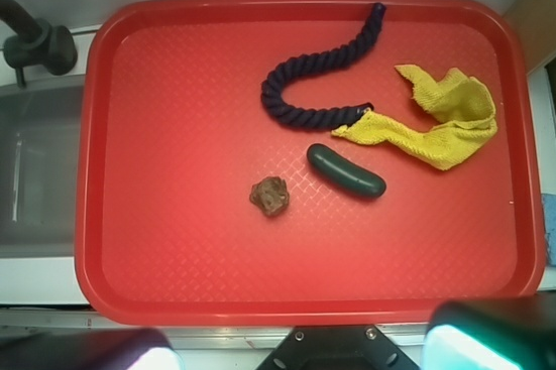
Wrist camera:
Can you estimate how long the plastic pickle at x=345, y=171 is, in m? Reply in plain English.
Based on the photo, the length of the plastic pickle at x=345, y=171 is estimated at 0.071 metres.
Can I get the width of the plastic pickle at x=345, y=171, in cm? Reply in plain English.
Measured across, the plastic pickle at x=345, y=171 comes to 2.2 centimetres.
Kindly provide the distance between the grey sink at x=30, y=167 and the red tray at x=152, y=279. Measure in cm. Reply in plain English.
Between the grey sink at x=30, y=167 and the red tray at x=152, y=279, the distance is 17.9 centimetres.
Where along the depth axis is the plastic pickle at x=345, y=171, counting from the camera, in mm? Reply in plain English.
The plastic pickle at x=345, y=171 sits 274 millimetres from the camera.
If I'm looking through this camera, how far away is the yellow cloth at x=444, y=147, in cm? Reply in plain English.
From the lens, the yellow cloth at x=444, y=147 is about 26.7 centimetres away.
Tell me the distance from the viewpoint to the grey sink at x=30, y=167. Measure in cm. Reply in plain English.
The camera sees the grey sink at x=30, y=167 at a depth of 31.2 centimetres.
